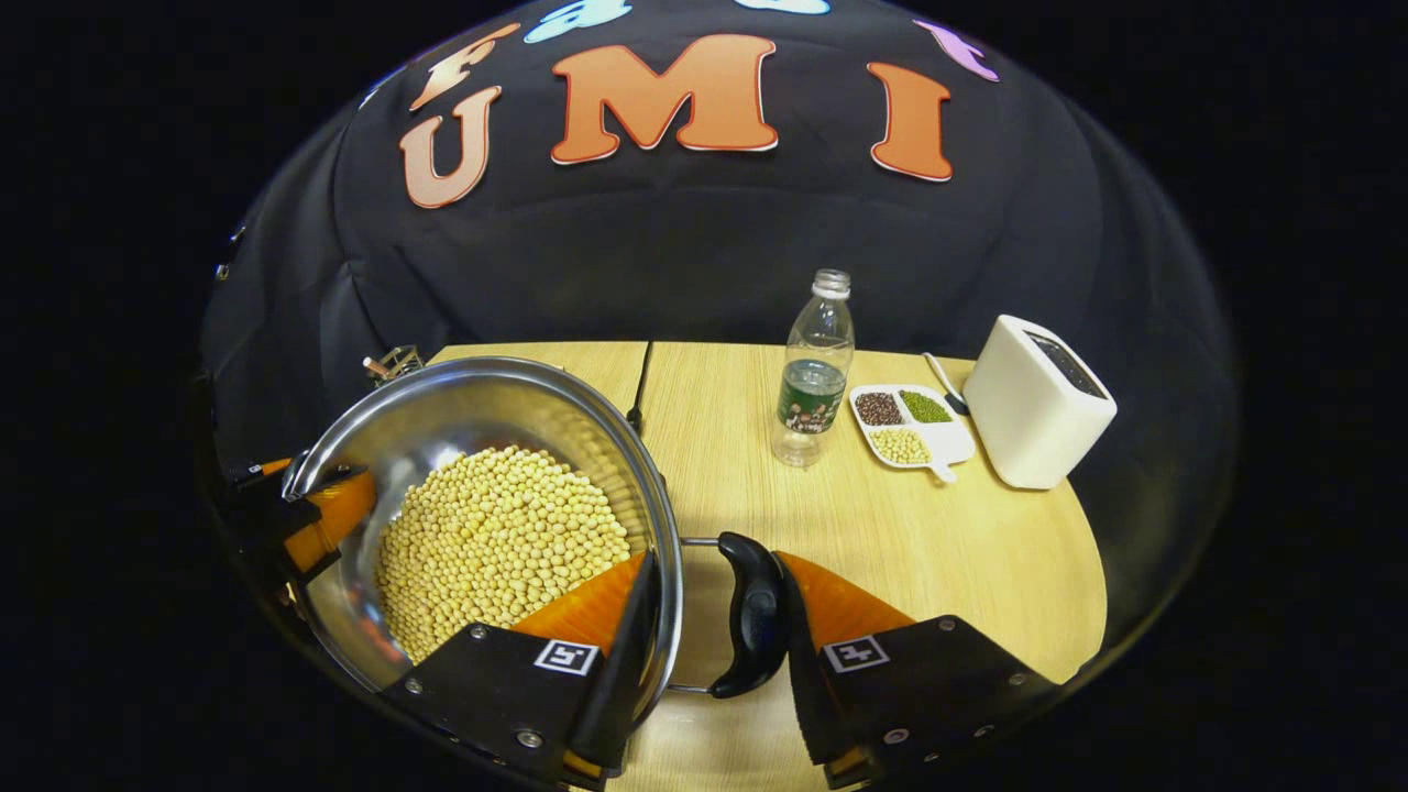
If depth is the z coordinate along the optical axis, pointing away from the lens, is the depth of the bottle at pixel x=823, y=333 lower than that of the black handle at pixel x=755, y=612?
no

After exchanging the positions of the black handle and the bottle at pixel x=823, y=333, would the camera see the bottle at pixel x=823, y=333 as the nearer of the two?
yes

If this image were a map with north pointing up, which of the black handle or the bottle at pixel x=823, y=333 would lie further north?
the bottle

